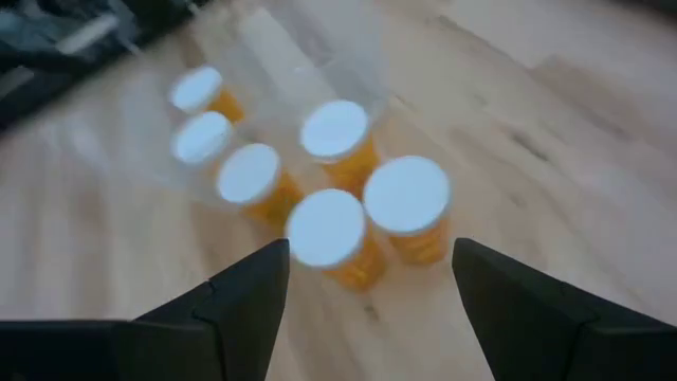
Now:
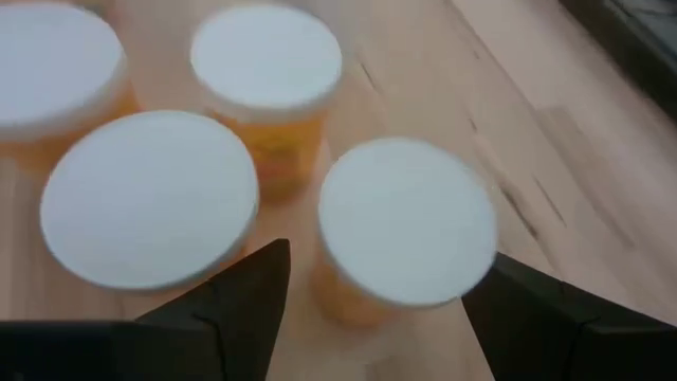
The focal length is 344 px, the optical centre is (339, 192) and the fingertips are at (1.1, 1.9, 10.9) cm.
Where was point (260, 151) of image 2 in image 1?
[349, 173]
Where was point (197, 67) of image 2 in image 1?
[305, 145]
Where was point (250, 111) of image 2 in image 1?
[334, 157]
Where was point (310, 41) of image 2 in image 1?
[350, 115]
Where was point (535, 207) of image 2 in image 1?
[540, 140]
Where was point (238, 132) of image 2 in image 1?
[333, 169]
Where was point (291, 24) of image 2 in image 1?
[340, 110]
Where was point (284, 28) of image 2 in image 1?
[337, 114]
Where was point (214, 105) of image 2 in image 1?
[318, 160]
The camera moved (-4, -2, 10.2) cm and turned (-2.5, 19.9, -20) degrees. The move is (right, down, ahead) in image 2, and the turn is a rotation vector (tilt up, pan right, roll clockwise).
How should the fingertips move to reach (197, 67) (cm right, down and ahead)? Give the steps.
In image 1: (305, 145)
Lens distortion: small, but there's too little parallax to triangulate reliably
Depth ~ 9.6 cm
Right of the camera = (x - centre x) * depth / focal length = (197 - 339) * 9.6 / 344 = -4.0 cm
Down from the camera = (y - centre y) * depth / focal length = (67 - 192) * 9.6 / 344 = -3.5 cm
Offset = (right, down, depth) - fingertips = (-4.0, -3.5, 9.6) - (1.1, 1.9, 10.9) = (-5.1, -5.4, -1.3) cm
Between the fingers? no
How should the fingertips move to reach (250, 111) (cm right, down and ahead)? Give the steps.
In image 1: (334, 157)
Lens distortion: small
Without the rotation = (334, 157) rotated by (2.5, -19.9, 20) degrees = (227, 118)
Shift in x = 227 - 250 = -23 px
Pixels from centre = 227 - 339 = -112 px
Depth = (focal length * move right - pixels from centre * move ahead) / shift = (344 * (-4) - (-112) * 10.2) / (-23) = (-1376 - (-1142.4)) / (-23) = -233.6 / (-23) = 10.2 cm
Right of the camera = (x - centre x) * depth / focal length = (250 - 339) * 10.2 / 344 = -2.6 cm
Down from the camera = (y - centre y) * depth / focal length = (111 - 192) * 10.2 / 344 = -2.4 cm
Offset = (right, down, depth) - fingertips = (-2.6, -2.4, 10.2) - (1.1, 1.9, 10.9) = (-3.7, -4.3, -0.7) cm
Between the fingers? no
